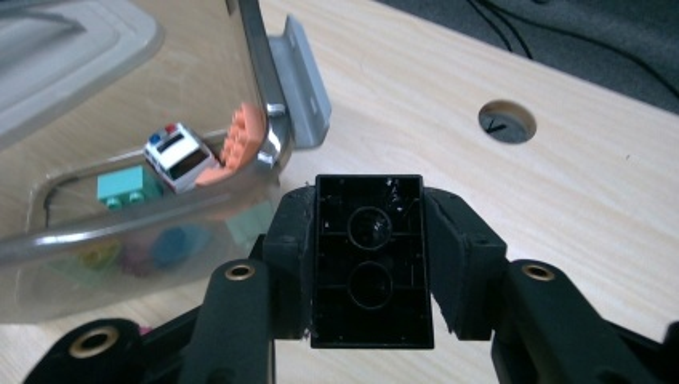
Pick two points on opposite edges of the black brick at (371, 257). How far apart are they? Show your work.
Physical size ≈ 5.1 cm
Edge pixels: (371, 176), (371, 348)
Apparent size = 348 − 176 = 172 px
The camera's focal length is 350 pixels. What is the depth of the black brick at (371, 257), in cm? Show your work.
Distance from the camera = focal length × physical size / apparent size = 350 × 5.1 / 172 = 10.4 cm
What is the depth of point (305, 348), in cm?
22.3
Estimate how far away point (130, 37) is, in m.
0.36
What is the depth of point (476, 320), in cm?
7.7
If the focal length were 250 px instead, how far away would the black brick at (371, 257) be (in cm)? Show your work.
Distance from the camera = focal length × physical size / apparent size = 250 × 5.1 / 172 = 7.4 cm
